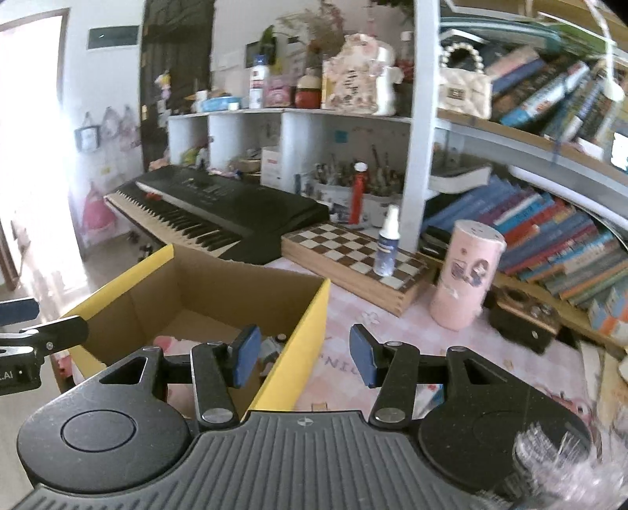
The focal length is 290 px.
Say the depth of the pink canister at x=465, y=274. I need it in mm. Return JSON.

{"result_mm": 392}

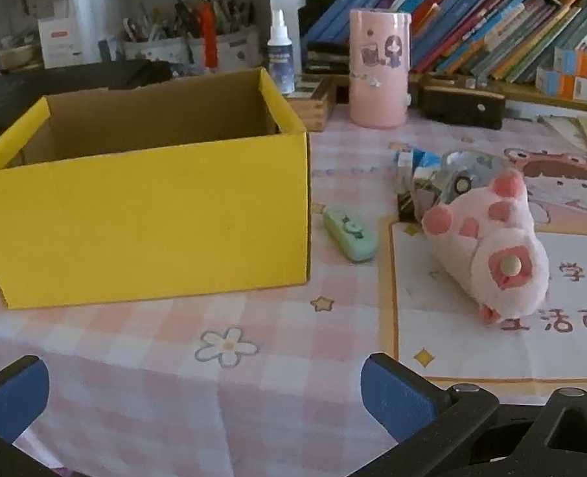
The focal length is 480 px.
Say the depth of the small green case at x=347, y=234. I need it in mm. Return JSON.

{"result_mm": 405}

